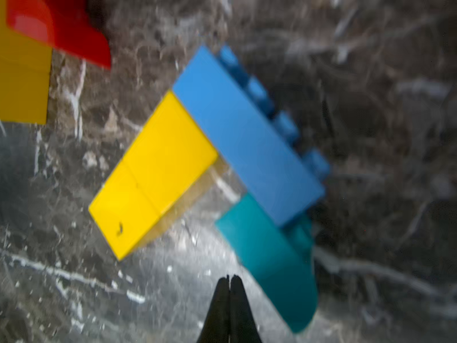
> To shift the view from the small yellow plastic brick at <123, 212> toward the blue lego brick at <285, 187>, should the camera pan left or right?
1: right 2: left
1
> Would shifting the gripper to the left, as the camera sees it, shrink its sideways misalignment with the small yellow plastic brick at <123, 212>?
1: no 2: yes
2
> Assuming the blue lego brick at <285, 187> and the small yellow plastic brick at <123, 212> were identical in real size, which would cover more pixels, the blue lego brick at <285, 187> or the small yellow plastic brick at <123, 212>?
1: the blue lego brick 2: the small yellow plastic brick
1
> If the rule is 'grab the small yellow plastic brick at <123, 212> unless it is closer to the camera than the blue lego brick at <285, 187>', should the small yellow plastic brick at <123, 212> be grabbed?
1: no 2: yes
2
